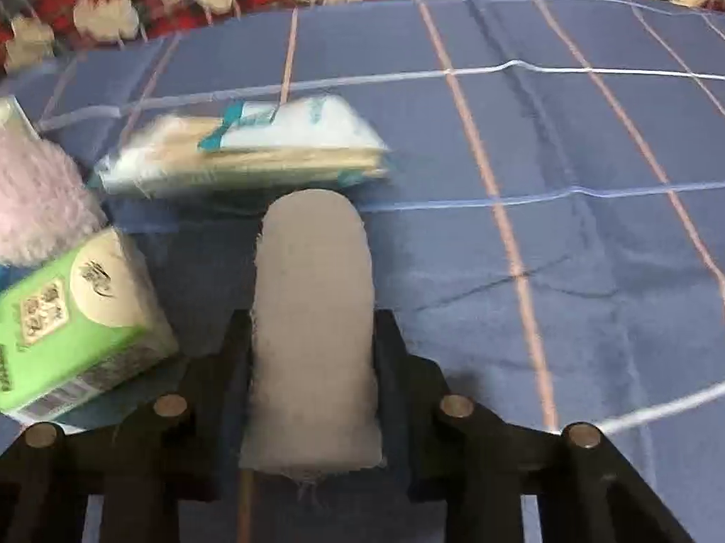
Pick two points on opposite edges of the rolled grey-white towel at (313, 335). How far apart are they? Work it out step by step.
Physical size ≈ 3.1 cm
Endpoints: (251, 340), (373, 332)
Size in pixels = √((373 - 251)² + (340 - 332)²) = 122 px
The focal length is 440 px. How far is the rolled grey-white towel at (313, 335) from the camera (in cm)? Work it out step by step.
Distance = focal length × physical size / size in pixels = 440 × 3.1 / 122 = 11.2 cm
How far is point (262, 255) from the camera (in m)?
0.124
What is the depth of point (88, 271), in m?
0.133
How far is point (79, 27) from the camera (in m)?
0.304
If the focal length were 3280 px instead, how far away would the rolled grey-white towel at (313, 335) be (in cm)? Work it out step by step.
Distance = focal length × physical size / size in pixels = 3280 × 3.1 / 122 = 83.3 cm
